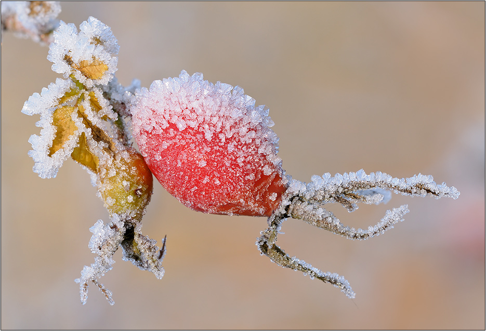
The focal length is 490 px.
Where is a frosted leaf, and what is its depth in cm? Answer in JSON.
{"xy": [49, 129], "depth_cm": 5.5}
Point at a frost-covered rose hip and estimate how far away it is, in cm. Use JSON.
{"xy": [209, 146], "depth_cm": 5.5}
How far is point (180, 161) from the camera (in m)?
0.06
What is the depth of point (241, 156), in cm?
5.6
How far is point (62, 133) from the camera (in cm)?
5.6
